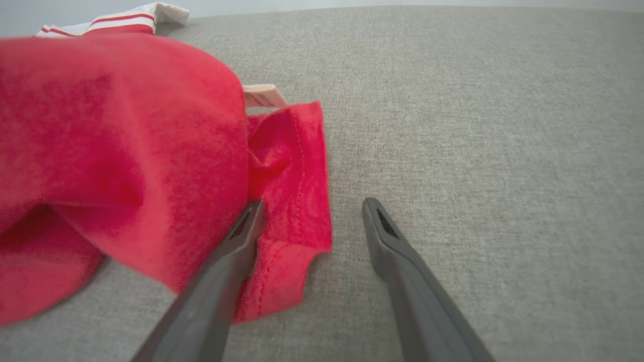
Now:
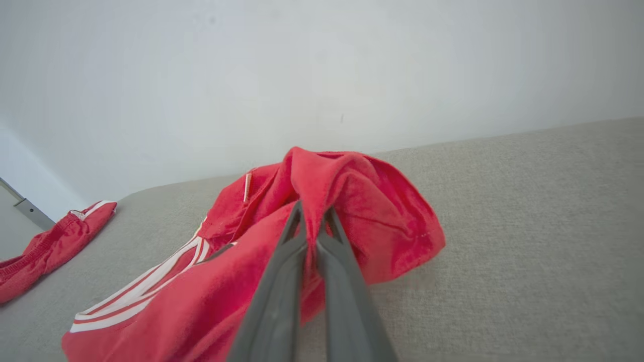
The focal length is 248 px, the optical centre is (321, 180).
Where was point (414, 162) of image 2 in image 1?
[358, 14]
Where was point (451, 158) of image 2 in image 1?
[406, 13]
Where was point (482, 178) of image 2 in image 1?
[442, 35]
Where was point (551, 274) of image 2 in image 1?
[514, 145]
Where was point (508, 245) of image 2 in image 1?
[464, 108]
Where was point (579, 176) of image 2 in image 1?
[556, 45]
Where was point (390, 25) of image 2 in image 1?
out of view
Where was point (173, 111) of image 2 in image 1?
out of view
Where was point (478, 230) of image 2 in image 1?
[428, 89]
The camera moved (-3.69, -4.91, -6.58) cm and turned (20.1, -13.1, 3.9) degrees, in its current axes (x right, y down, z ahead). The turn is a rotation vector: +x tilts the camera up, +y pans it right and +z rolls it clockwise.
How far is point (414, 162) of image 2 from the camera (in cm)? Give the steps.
In image 1: (358, 14)
Lens distortion: small
With the camera's turn undone = (358, 14) rotated by (-20.1, 13.1, -3.9) degrees = (401, 111)
Shift in y = 111 - 162 = -51 px
Pixels from centre = 111 - 180 = -69 px
Depth = (focal length × move down - pixels from centre × move ahead) / shift = (248 × (-4.91) - (-69) × (-6.58)) / (-51) = (-1217.68 - 454.02) / (-51) = -1671.7 / (-51) = 32.8 cm
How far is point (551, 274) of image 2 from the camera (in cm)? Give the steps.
In image 1: (514, 145)
Lens distortion: too large to triangulate
Estimated depth ≈ 15.6 cm
